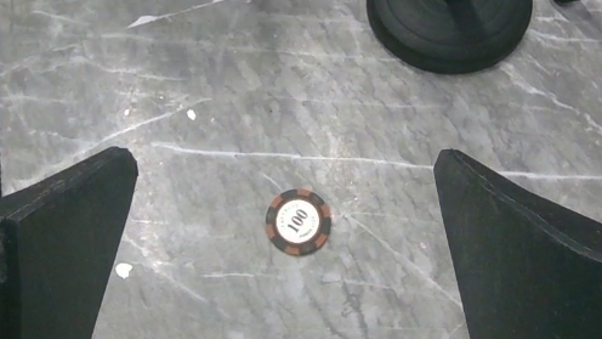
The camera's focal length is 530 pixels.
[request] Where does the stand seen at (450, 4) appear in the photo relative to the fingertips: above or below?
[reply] Above
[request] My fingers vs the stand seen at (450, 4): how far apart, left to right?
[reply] Right by 10.7 cm
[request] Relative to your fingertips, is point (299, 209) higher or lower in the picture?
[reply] Lower
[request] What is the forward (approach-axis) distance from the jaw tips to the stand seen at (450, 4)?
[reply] 19.8 cm
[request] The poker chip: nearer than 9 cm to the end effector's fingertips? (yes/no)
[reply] No
